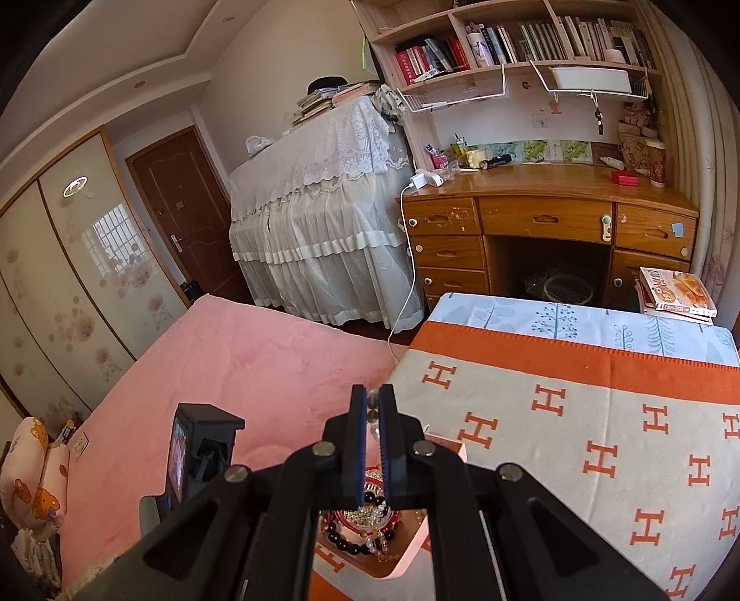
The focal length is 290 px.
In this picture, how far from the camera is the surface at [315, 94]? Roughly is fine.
Approx. 43 inches.
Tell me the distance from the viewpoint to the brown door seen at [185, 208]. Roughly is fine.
Approx. 95 inches.
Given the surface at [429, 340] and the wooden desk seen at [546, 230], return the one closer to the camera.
The surface at [429, 340].
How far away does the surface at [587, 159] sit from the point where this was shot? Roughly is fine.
Approx. 34 inches.
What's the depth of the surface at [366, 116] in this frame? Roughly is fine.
Approx. 40 inches.
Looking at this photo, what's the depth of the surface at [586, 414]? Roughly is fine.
Approx. 11 inches.
